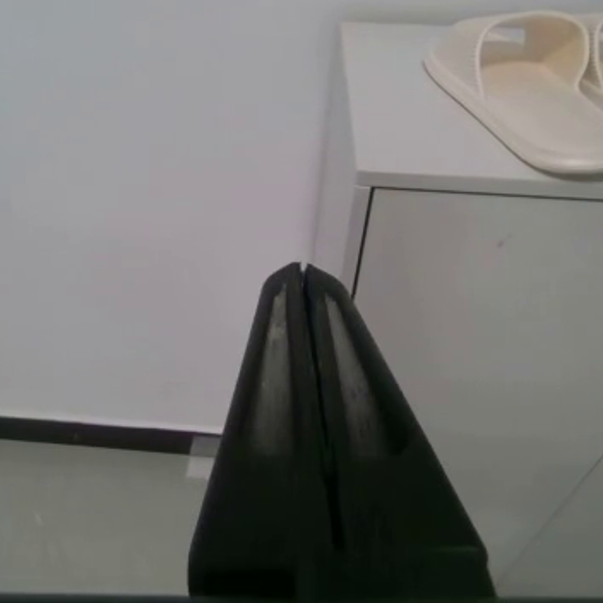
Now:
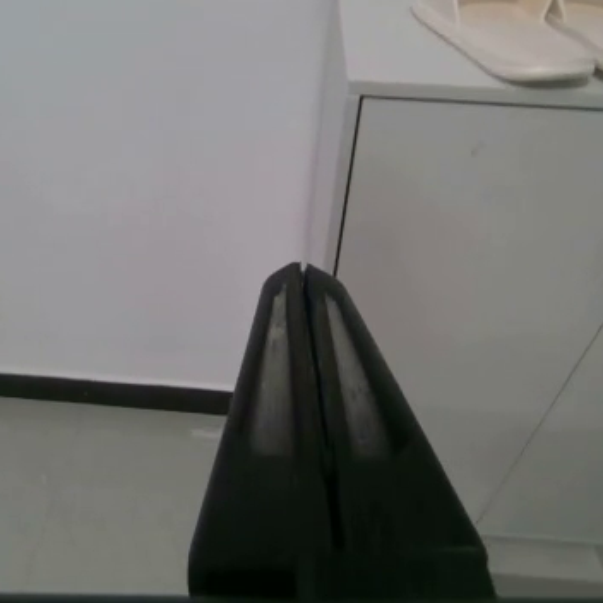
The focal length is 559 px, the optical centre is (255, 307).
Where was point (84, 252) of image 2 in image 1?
[72, 299]
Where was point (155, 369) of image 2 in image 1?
[149, 412]
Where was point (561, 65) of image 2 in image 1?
out of view
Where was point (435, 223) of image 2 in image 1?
[454, 317]
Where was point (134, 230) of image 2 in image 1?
[124, 277]
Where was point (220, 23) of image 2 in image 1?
[213, 67]
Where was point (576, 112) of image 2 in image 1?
out of view
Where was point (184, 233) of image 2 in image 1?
[177, 281]
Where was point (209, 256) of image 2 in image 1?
[205, 303]
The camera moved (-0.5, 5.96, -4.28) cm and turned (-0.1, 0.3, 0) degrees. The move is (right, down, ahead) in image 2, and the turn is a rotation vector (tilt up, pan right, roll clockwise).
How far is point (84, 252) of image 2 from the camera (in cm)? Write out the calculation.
In image 1: (72, 299)
Lens distortion: small
Without the rotation = (72, 299) rotated by (0.1, -0.3, 0) degrees = (69, 298)
Shift in y = 298 - 252 = 46 px
Pixels from centre = 298 - 307 = -9 px
Depth = (focal length * move down - pixels from centre * move ahead) / shift = (559 * 5.96 - (-9) * (-4.28)) / 46 = (3331.64 - 38.52) / 46 = 3293.12 / 46 = 71.6 cm
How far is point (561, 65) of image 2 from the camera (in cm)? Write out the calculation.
In image 1: out of view, so can't triangulate
Estimated depth ≈ 29.1 cm
